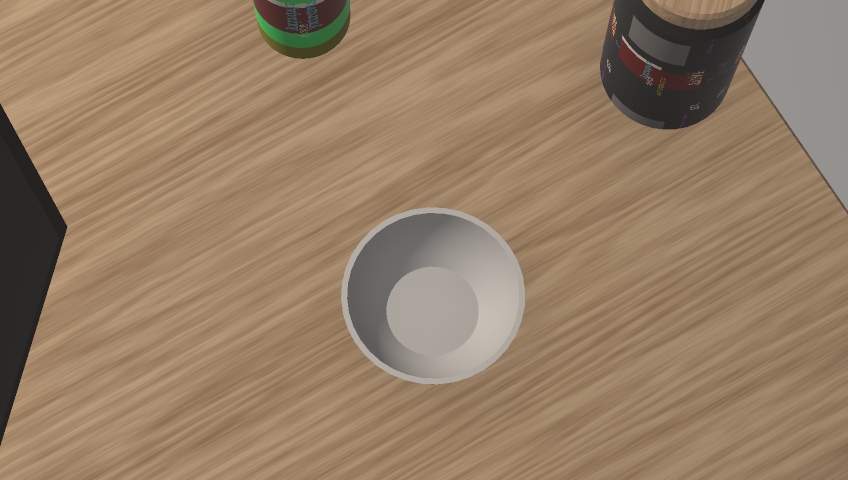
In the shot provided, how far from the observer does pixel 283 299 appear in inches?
39.55

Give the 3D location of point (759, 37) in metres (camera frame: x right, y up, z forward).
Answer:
(0.307, 0.185, 1.782)

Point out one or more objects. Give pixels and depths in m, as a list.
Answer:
- bowl [433,295]: 1.002 m

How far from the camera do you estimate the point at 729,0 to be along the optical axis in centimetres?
90.1

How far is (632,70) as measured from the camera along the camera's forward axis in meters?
0.977

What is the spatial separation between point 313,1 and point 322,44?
5.7 cm

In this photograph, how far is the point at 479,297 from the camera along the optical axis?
100.0 cm

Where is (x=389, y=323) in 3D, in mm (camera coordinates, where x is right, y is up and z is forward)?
(-18, -43, 997)

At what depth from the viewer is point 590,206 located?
1021 mm

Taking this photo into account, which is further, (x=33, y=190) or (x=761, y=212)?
(x=761, y=212)

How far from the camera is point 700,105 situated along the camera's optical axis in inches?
39.46

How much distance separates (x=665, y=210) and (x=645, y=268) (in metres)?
0.034

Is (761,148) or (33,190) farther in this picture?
(761,148)

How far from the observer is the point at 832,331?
100.1 cm

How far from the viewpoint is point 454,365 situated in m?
0.982

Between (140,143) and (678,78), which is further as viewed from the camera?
(140,143)

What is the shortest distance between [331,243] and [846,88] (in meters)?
0.879

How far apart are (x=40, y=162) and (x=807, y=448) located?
424 mm
